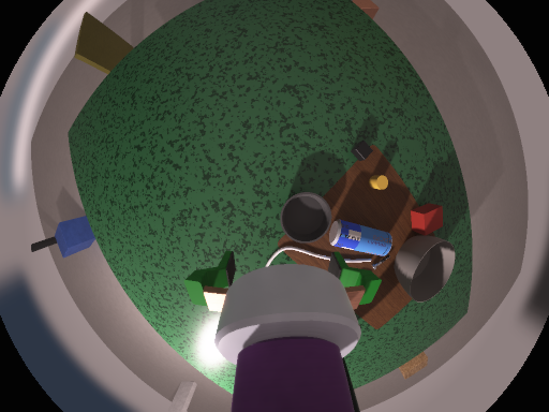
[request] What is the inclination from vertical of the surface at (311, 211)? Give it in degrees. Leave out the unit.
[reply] 90
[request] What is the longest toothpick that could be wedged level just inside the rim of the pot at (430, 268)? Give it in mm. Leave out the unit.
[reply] 152
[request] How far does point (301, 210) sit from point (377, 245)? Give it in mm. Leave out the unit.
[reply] 172
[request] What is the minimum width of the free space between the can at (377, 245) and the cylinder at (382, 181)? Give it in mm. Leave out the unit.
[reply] 81
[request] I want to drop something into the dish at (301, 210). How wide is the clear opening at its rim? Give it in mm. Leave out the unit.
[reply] 91
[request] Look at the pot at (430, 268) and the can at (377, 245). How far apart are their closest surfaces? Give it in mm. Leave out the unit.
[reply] 55
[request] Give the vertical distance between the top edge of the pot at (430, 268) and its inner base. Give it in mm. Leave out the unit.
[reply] 88
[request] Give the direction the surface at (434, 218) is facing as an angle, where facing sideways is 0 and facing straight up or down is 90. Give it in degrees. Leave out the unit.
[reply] 90
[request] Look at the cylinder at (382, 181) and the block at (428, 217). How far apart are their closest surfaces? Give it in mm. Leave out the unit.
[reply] 114
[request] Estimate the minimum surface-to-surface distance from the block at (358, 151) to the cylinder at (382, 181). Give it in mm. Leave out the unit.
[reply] 43
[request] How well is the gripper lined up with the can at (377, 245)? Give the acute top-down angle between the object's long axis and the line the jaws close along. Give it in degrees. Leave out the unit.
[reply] 13
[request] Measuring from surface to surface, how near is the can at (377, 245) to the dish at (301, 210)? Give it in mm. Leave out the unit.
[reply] 13
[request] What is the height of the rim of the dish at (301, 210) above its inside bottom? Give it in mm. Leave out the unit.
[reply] 28
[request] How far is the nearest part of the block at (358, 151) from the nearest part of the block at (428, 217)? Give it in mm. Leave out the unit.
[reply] 182
